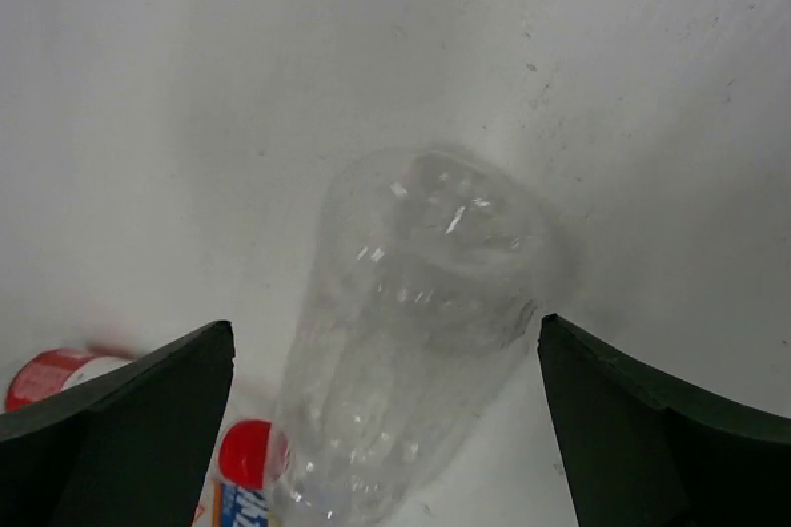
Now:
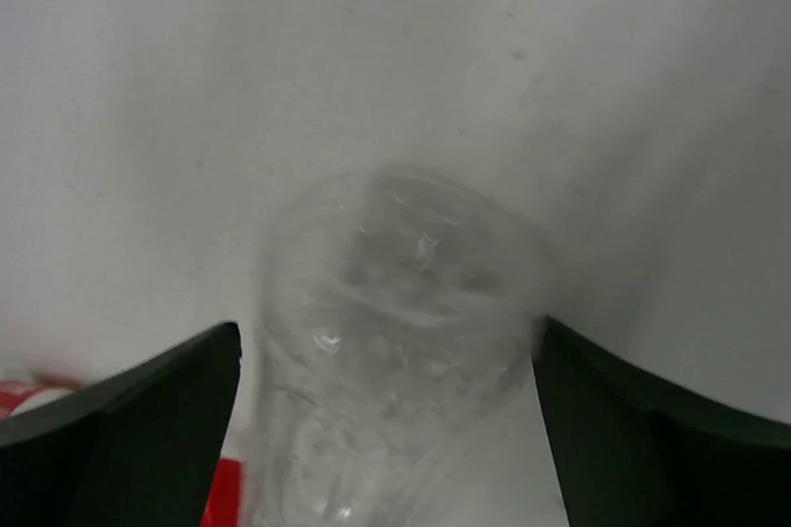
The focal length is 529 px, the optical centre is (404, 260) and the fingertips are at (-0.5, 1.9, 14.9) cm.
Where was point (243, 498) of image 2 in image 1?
[267, 453]
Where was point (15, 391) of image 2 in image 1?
[74, 356]
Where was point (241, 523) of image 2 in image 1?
[266, 476]
